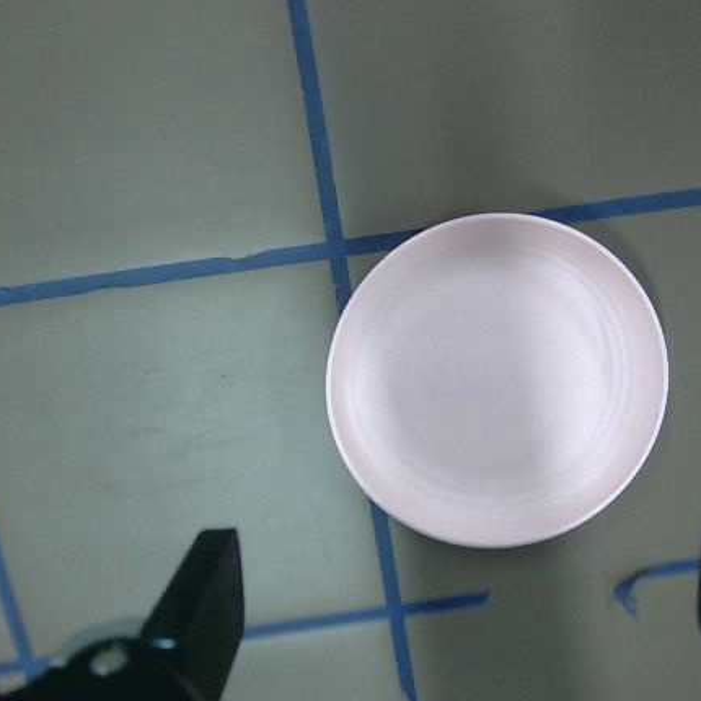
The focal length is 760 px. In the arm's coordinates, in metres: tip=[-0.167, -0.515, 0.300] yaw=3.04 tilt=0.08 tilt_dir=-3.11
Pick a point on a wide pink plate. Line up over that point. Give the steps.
Wide pink plate: pixel (498, 380)
Where the gripper would land: (407, 329)
Gap right in the picture ≈ 0.054 m
Gap up in the picture ≈ -0.033 m
Picture right, in the arm's axes = (cos(yaw), sin(yaw)) = (cos(3.04), sin(3.04)) = (-0.995, 0.101)
Picture up, in the arm's axes = (-sin(yaw), cos(yaw)) = (-0.101, -0.995)
Move = gap right · picture right + gap up · picture up = 0.054 · (-0.995, 0.101) + (-0.033) · (-0.101, -0.995) = (-0.050, 0.038) m
Goal = tip + move = (-0.167, -0.515) + (-0.050, 0.038) = (-0.217, -0.477) m
Distance to move = √((-0.050)² + 0.038²) = 0.063 m
Lined up already (within 0.02 m)? 0.063 ≥ 0.02, so no
